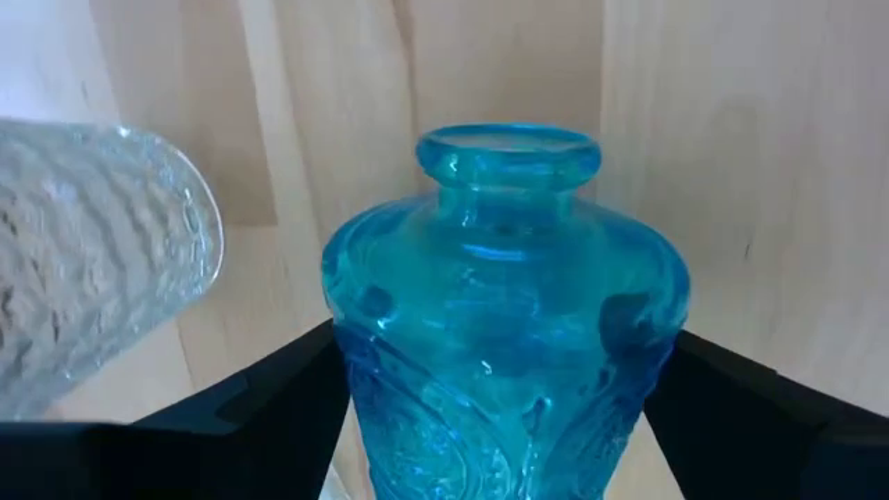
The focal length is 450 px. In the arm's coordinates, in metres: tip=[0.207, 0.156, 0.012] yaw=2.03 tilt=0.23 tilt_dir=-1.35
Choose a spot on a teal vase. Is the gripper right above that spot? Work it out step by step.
Teal vase: at (507, 347)
Going straight down, the gripper lands at: (490, 332)
Error right in the image: about 0.007 m
Error up in the image: about 0.016 m (as if seen from straight overhead; perspective puts the point's pixel below the landing spot)
Image right, in the arm's axes = (cos(yaw), sin(yaw)) = (cos(2.03), sin(2.03)) = (-0.443, 0.896)
Image up, in the arm's axes = (-sin(yaw), cos(yaw)) = (-0.896, -0.443)
Move = error right * image right + error up * image up = 0.007 * (-0.443, 0.896) + 0.016 * (-0.896, -0.443) = (-0.017, -0.001) m
Goal = tip + move = (0.207, 0.156) + (-0.017, -0.001) = (0.190, 0.155) m
Length of the move = sqrt((-0.017)^2 + (-0.001)^2) = 0.017 m
Lined up (within 0.02 m)? 0.017 < 0.02, so yes
